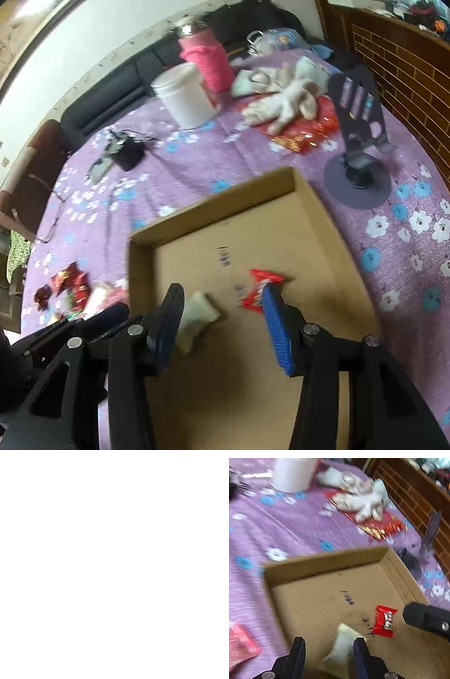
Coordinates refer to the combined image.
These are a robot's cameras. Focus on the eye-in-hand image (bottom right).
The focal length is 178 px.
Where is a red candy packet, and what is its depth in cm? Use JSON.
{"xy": [385, 622], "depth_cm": 22.1}
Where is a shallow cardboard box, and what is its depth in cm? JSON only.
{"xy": [326, 565], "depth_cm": 23.0}
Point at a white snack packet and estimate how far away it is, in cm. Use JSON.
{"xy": [340, 654], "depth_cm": 17.8}
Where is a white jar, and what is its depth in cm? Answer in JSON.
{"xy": [294, 465], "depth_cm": 26.3}
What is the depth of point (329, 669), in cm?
17.5
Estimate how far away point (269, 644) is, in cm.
17.7
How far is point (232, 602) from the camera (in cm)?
18.4
